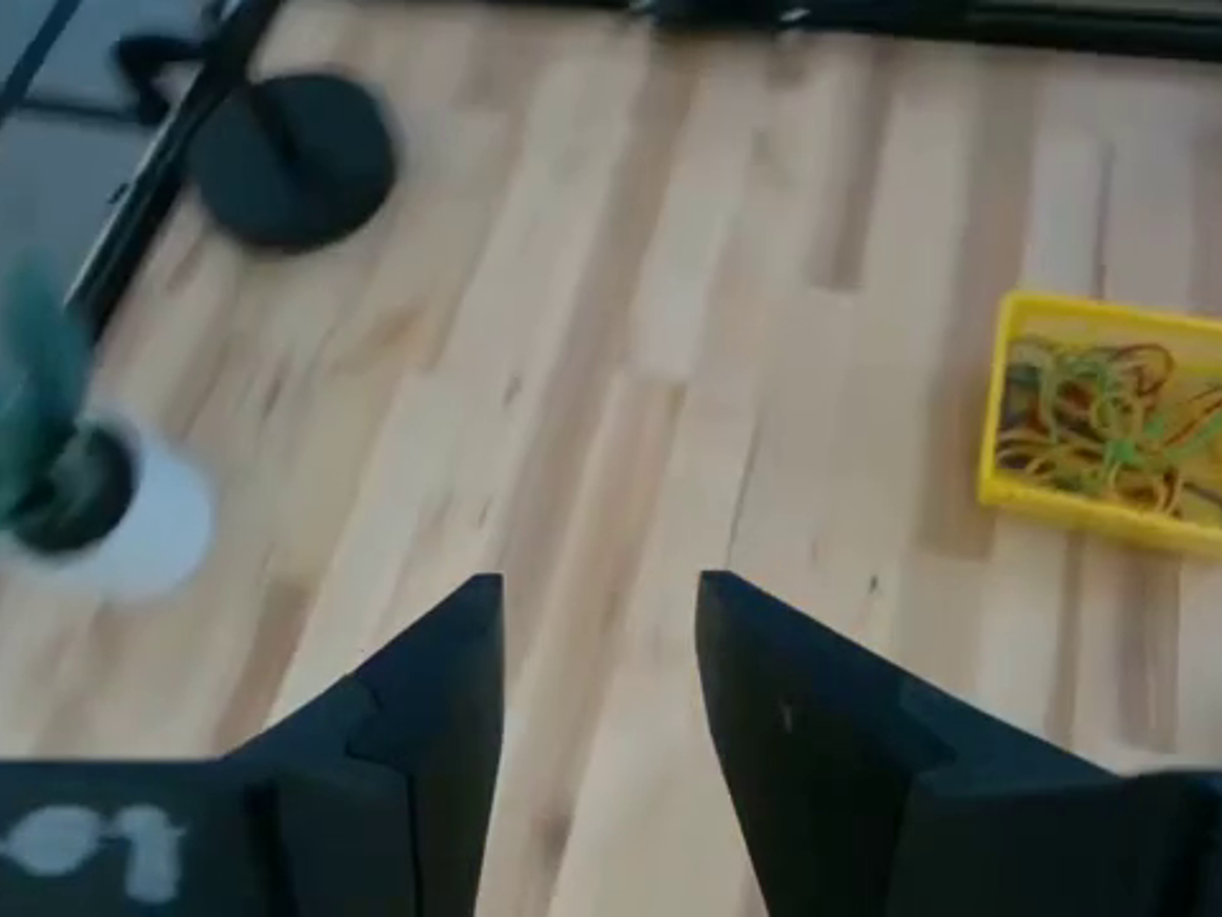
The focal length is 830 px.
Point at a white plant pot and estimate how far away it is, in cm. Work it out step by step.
Position in the image: (133, 564)
Endpoints: (69, 587), (179, 456)
Size in pixels = √((179 − 69)² + (587 − 456)²) = 171 px
Actual size ≈ 9.2 cm
Distance = focal length × actual size / size in pixels = 830 × 9.2 / 171 = 44.7 cm
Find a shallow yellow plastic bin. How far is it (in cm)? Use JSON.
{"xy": [1164, 431], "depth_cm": 43.3}
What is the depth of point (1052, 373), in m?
0.44
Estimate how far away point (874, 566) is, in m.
0.44
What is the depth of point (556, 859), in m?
0.41
